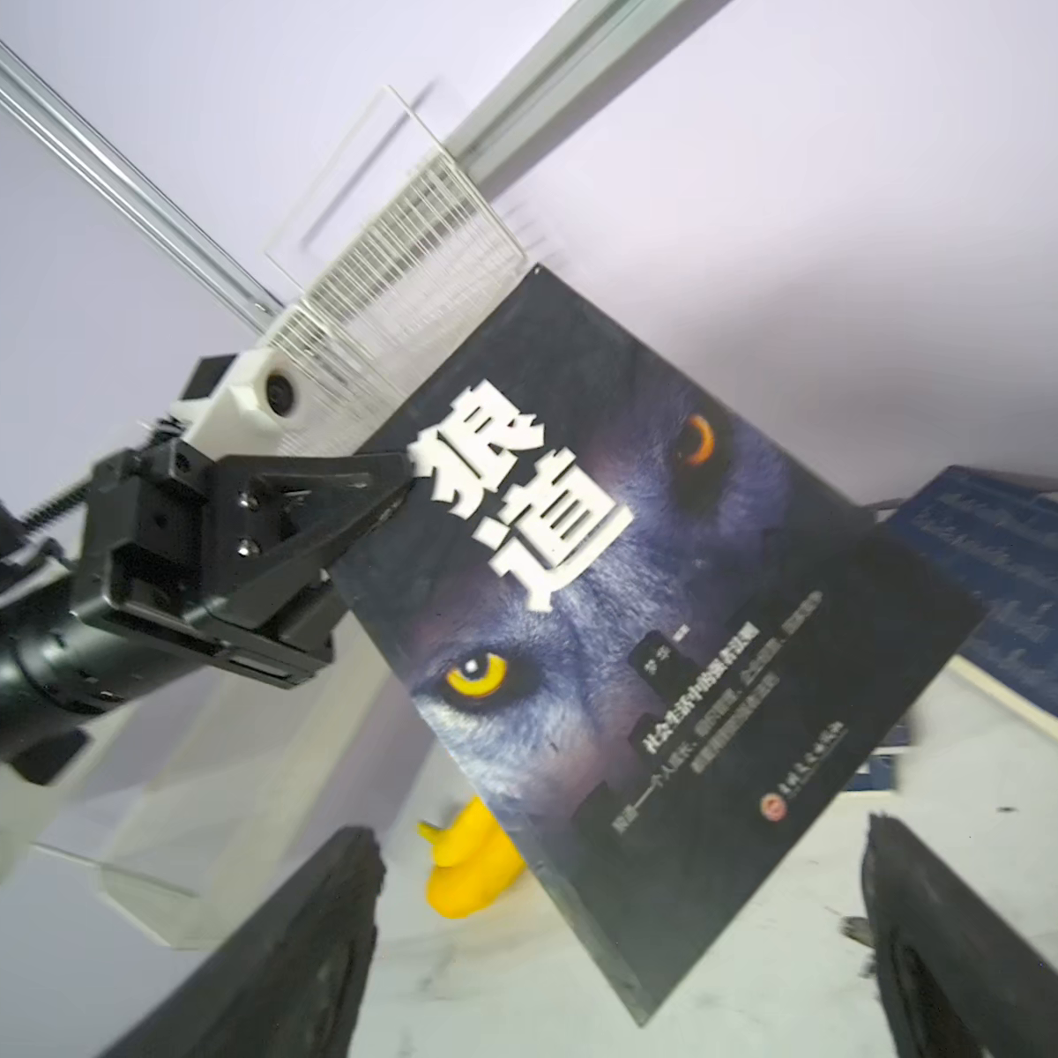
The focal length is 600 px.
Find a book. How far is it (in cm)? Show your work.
Pixel: (659, 637)
Edge pixels: (368, 442), (814, 817)
Size in the image = √((814 - 368)² + (817 - 442)²) = 583 px
Real size ≈ 21.0 cm
Distance = focal length · real size / size in the image = 600 · 21.0 / 583 = 21.6 cm
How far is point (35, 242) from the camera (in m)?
0.525
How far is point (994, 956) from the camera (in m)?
0.065
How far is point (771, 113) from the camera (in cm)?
31.8
